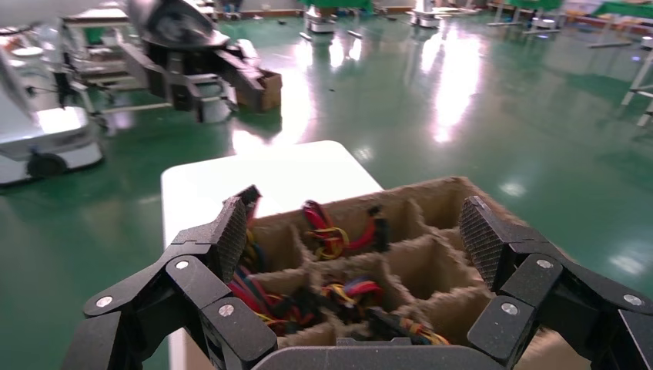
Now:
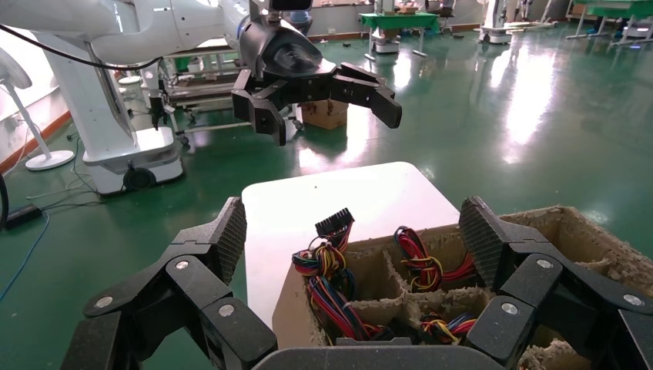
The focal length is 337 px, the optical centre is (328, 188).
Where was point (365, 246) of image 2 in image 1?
[273, 220]
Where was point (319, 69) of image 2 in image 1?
[208, 41]
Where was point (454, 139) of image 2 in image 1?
[387, 119]
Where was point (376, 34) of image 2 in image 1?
[311, 12]
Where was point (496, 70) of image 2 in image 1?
[426, 53]
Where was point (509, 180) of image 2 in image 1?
[436, 158]
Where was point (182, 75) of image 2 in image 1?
[94, 49]
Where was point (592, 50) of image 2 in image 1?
[509, 37]
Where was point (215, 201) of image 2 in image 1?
[141, 187]
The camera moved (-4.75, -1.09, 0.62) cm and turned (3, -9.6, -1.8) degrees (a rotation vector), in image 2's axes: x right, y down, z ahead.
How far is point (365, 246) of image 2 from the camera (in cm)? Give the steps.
Same point in image 1: (273, 220)
Lens distortion: small
Corrected for the turn = (273, 220) rotated by (-3, 9.6, 1.8) degrees = (329, 237)
Shift in x = 329 - 365 = -36 px
Pixels from centre = 329 - 328 = 1 px
Depth = (focal length * move right - pixels from centre * move ahead) / shift = (337 * (-4.75) - 1 * 0.62) / (-36) = (-1600.75 - 0.62) / (-36) = -1601.37 / (-36) = 44.5 cm
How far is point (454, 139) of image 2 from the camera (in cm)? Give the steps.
Same point in image 1: (387, 119)
Lens distortion: small
Corrected for the turn = (387, 119) rotated by (-3, 9.6, 1.8) degrees = (449, 137)
Shift in x = 449 - 454 = -5 px, too small to triangulate
Depth ≈ 287.7 cm
